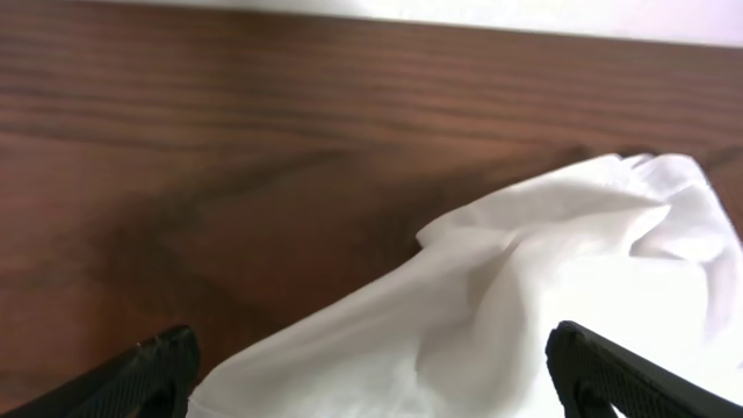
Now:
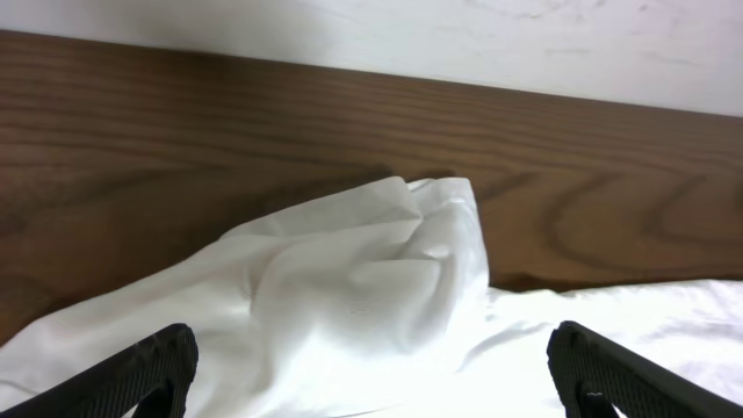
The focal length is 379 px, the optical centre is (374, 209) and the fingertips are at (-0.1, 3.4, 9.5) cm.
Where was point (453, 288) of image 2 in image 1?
[734, 301]
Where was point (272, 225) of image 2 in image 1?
[476, 216]
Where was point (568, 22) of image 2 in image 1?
out of view
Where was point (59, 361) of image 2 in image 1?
[262, 383]
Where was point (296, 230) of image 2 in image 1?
[504, 221]
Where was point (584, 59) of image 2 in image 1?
out of view
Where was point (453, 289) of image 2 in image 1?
[735, 303]
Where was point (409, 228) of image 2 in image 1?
[653, 218]
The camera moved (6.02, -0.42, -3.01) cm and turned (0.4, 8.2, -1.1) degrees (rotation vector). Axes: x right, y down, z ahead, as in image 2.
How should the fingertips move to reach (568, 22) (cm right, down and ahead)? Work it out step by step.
In image 1: out of view, so can't triangulate
Depth by eye ~ 21.6 cm
Right of the camera ~ 11.2 cm
Down from the camera ~ -10.8 cm
Offset = (right, down, depth) - fingertips = (11.2, -10.8, 21.6) - (-0.1, 3.4, 9.5) = (11.3, -14.2, 12.1) cm
Between the fingers? no
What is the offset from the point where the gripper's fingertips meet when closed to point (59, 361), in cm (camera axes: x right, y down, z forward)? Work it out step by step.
In image 1: (262, 383)
Lens distortion: small
Without the rotation = (262, 383) rotated by (-0.4, -8.2, 1.1) degrees = (196, 393)
Shift in x = 196 - 59 = 137 px
Pixels from centre = 196 - 374 = -178 px
Depth = (focal length * move right - pixels from centre * move ahead) / shift = (379 * 6.02 - (-178) * (-3.01)) / 137 = (2281.58 - 535.78) / 137 = 1745.8 / 137 = 12.7 cm
Right of the camera ~ -10.7 cm
Down from the camera ~ 5.2 cm
Offset = (right, down, depth) - fingertips = (-10.7, 5.2, 12.7) - (-0.1, 3.4, 9.5) = (-10.6, 1.8, 3.2) cm
Between the fingers? no
